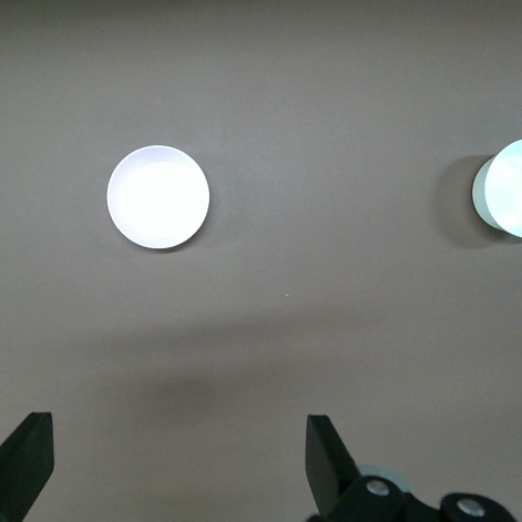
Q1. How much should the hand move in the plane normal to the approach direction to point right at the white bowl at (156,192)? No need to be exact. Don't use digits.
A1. Left by five centimetres / up by eleven centimetres.

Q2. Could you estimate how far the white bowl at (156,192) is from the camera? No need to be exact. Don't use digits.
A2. Fifty-four centimetres.

